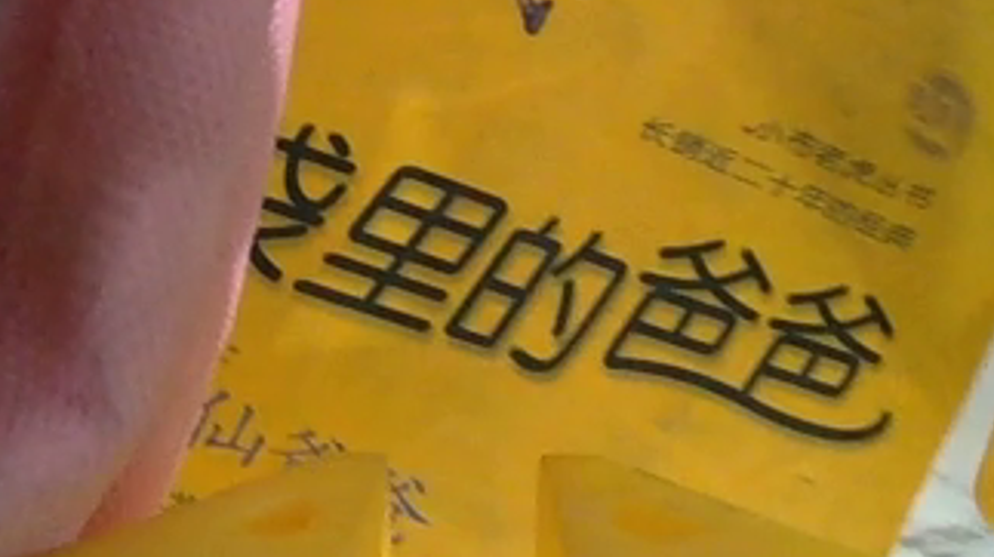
<question>The yellow cover at x=675, y=180 is to the right of the end effector, true? Answer yes or no.</question>
<answer>yes</answer>
<question>How much approach distance remains between the fingertips and the yellow cover at x=675, y=180?</question>
<answer>0.050 m</answer>
